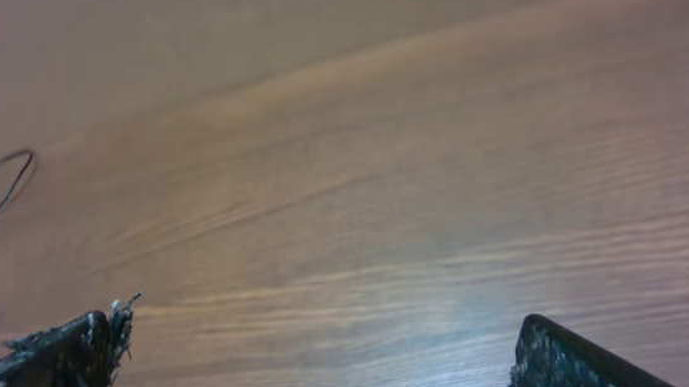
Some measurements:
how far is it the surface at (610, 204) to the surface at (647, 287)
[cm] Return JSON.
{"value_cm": 8.1}

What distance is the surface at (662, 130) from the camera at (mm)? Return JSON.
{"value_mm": 414}

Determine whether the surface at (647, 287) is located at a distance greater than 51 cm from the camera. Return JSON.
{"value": false}

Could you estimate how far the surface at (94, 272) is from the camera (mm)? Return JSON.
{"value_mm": 508}

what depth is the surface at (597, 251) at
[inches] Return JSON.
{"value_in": 14.2}

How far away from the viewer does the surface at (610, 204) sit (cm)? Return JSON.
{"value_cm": 38.3}

